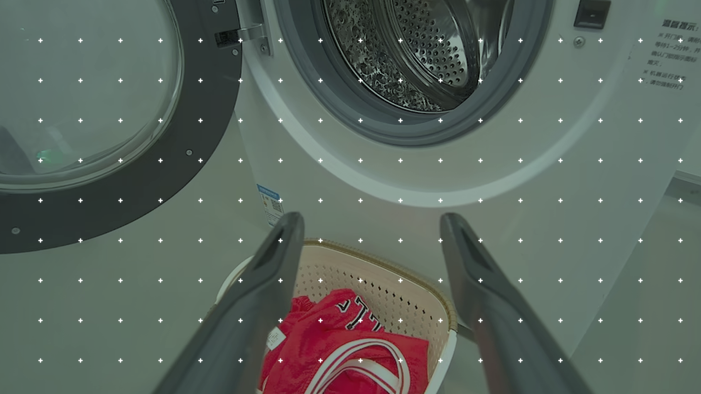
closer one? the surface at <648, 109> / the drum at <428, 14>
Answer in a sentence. Looking at the surface at <648, 109> and the drum at <428, 14>, what sits nearer the lens is the surface at <648, 109>.
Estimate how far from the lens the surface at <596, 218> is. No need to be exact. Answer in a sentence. The surface at <596, 218> is at a depth of 32 cm.
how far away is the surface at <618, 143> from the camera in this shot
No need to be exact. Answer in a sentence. The z-distance from the camera to the surface at <618, 143> is 29 cm.
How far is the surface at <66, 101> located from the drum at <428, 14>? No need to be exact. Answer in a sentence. The vector from the surface at <66, 101> to the drum at <428, 14> has a length of 65 cm.
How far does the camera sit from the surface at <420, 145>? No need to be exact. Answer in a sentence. The surface at <420, 145> has a depth from the camera of 43 cm.
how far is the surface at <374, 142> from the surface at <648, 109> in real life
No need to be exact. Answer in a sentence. The direct distance between the surface at <648, 109> and the surface at <374, 142> works out to 29 cm.
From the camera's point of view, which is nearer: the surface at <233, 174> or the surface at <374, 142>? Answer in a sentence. Comparing how far the surface at <233, 174> and the surface at <374, 142> are from the camera, the nearer is the surface at <374, 142>.
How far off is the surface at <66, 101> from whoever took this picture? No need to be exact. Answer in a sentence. From the look of it, the surface at <66, 101> is 36 cm from the camera.
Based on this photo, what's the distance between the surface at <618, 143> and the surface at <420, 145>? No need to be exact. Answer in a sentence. The surface at <420, 145> lies at a distance from the surface at <618, 143> of about 20 cm.
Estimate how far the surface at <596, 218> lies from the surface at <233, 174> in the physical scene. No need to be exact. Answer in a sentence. The actual distance between the surface at <233, 174> and the surface at <596, 218> is close to 89 cm.
